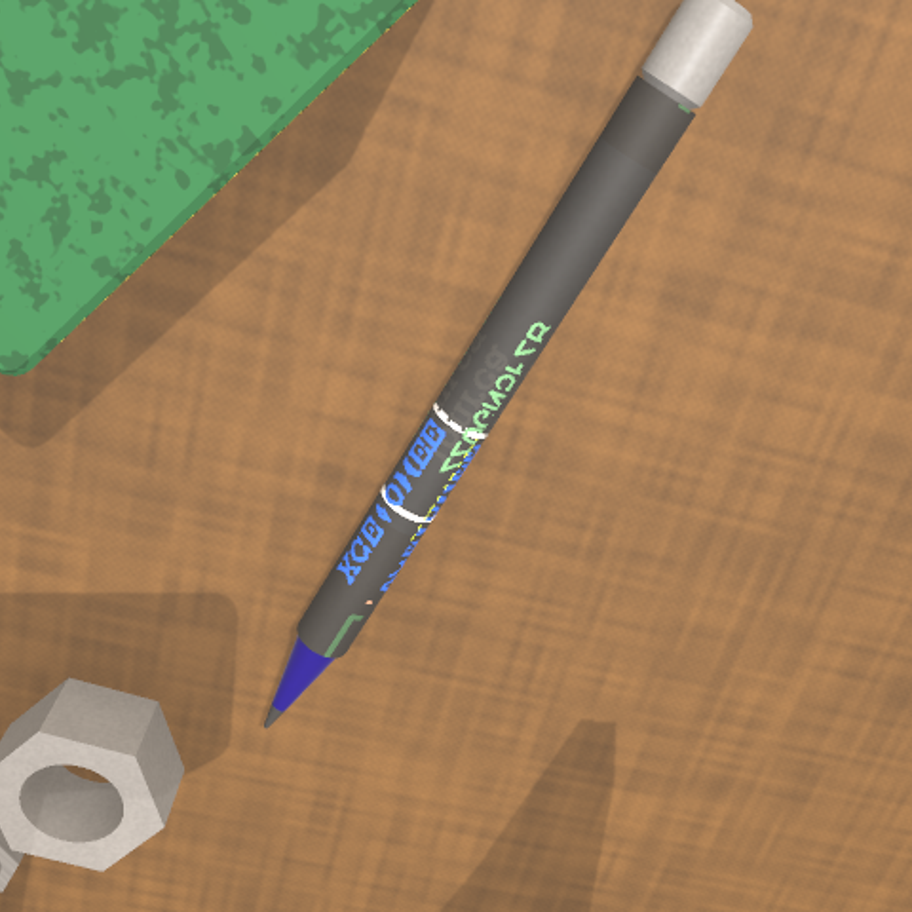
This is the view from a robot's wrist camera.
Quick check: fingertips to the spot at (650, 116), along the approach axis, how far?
7.0 centimetres
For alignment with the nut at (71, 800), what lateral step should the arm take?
7.1 centimetres left
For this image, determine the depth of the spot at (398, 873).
19.3 centimetres
